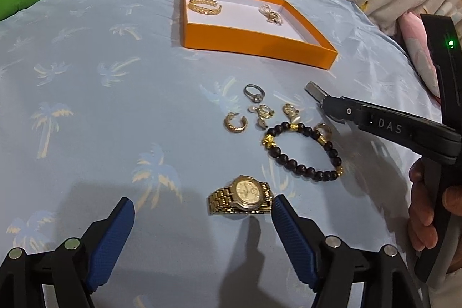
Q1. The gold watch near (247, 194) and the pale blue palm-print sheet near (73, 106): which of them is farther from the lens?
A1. The pale blue palm-print sheet.

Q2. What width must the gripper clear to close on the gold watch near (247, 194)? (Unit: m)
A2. 0.023 meters.

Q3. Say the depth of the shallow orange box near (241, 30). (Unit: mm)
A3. 216 millimeters.

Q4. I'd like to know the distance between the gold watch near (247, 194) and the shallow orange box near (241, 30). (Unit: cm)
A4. 17.7 centimeters.

